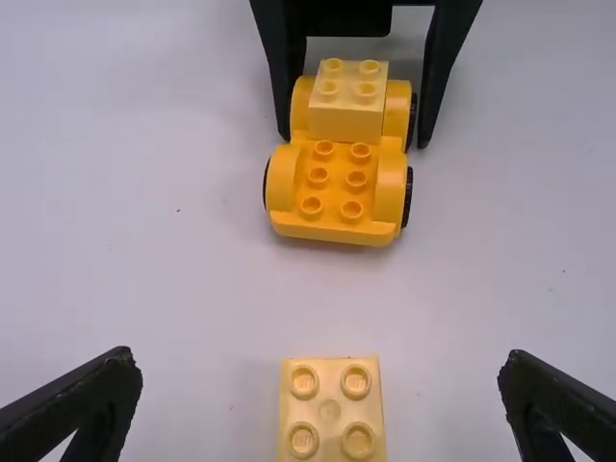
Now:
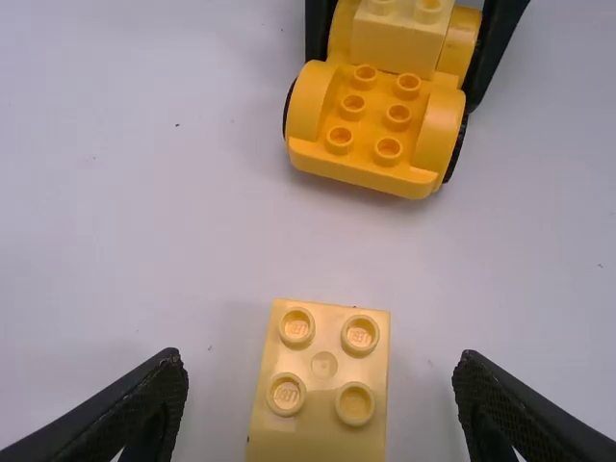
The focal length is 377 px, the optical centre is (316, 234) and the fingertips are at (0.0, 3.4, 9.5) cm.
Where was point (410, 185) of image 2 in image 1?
[374, 236]
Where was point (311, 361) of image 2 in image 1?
[319, 409]
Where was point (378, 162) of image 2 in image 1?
[345, 221]
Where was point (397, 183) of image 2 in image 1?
[363, 236]
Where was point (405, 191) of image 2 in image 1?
[371, 241]
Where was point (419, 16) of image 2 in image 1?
[359, 100]
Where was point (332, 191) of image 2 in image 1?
[312, 248]
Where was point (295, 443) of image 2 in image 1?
out of view
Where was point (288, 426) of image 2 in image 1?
out of view
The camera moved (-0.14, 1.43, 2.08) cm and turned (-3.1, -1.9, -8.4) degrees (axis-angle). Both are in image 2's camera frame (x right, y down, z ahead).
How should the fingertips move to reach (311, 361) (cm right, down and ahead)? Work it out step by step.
Match in image 1: (319, 409)
Lens distortion: small
Without the rotation = (319, 409) rotated by (3.1, 1.9, 8.4) degrees = (308, 384)
Parallax in y = 384 - 361 = 23 px
Pixels from centre = 384 - 234 = 150 px
Depth = (focal length · move down - pixels from centre · move ahead) / parallax = (377 · 1.43 - 150 · 2.08) / 23 = (539.11 - 312) / 23 = 227.11 / 23 = 9.9 cm
Right of the camera = (x - centre x) · depth / focal length = (311 - 316) · 9.9 / 377 = -0.1 cm
Down from the camera = (y - centre y) · depth / focal length = (361 - 234) · 9.9 / 377 = 3.3 cm
From the fingertips = (right, down, depth) - fingertips = (-0.1, 3.3, 9.9) - (0.0, 3.4, 9.5) = (-0.1, -0.1, 0.4) cm
Would closing now pinch that exact spot? yes
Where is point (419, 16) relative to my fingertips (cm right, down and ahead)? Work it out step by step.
Match in image 1: (359, 100)
Lens distortion: small
Without the rotation = (359, 100) rotated by (3.1, 1.9, 8.4) degrees = (394, 85)
Parallax in y = 85 - 16 = 69 px
Pixels from centre = 85 - 234 = -149 px
Depth = (focal length · move down - pixels from centre · move ahead) / parallax = (377 · 1.43 - (-149) · 2.08) / 69 = (539.11 - (-309.92)) / 69 = 849.03 / 69 = 12.3 cm
Right of the camera = (x - centre x) · depth / focal length = (419 - 316) · 12.3 / 377 = 3.4 cm
Down from the camera = (y - centre y) · depth / focal length = (16 - 234) · 12.3 / 377 = -7.1 cm
From the fingertips = (right, down, depth) - fingertips = (3.4, -7.1, 12.3) - (0.0, 3.4, 9.5) = (3.4, -10.5, 2.8) cm
Would closing now pinch that exact spot? no
